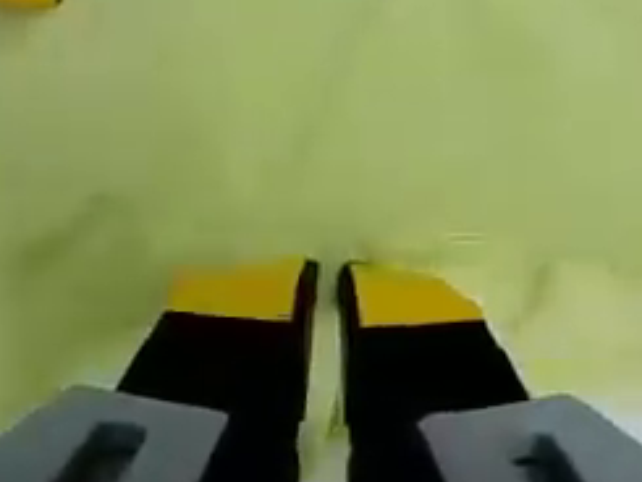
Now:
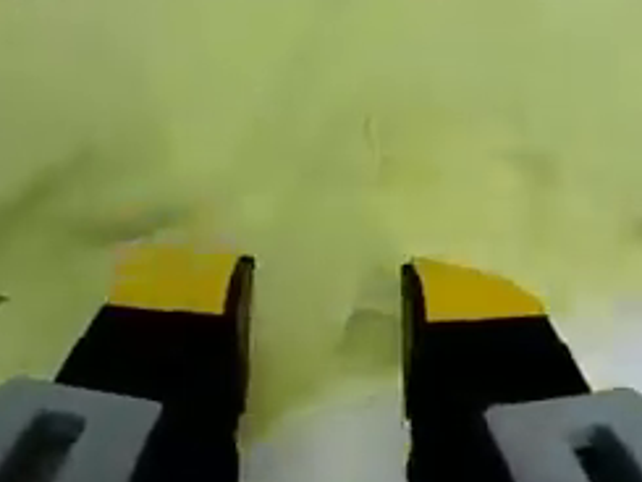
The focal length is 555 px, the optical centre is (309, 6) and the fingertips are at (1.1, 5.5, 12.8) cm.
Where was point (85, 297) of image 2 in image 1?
[111, 335]
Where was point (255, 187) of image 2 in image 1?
[261, 248]
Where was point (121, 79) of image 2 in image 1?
[140, 136]
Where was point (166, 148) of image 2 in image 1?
[182, 198]
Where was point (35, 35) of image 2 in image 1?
[62, 88]
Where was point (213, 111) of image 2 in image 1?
[225, 172]
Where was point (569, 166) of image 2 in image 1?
[564, 243]
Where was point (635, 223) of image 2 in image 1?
[630, 312]
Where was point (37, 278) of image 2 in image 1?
[54, 319]
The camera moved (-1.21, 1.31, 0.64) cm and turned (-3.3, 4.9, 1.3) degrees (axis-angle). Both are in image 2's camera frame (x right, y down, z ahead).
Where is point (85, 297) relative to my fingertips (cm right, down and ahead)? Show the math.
In image 1: (111, 335)
Lens distortion: too large to triangulate
Estimated depth ≈ 14.0 cm
Right of the camera ≈ -6.7 cm
Down from the camera ≈ 8.7 cm
Offset = (right, down, depth) - fingertips = (-6.7, 8.7, 14.0) - (1.1, 5.5, 12.8) = (-7.8, 3.2, 1.2) cm
Would closing now pinch that exact spot? no
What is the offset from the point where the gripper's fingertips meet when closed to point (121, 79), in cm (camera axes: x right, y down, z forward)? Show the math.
In image 1: (140, 136)
Lens distortion: too large to triangulate
Estimated depth ≈ 19.4 cm
Right of the camera ≈ -6.9 cm
Down from the camera ≈ 2.7 cm
Offset = (right, down, depth) - fingertips = (-6.9, 2.7, 19.4) - (1.1, 5.5, 12.8) = (-8.0, -2.8, 6.6) cm
Would closing now pinch that exact spot? no
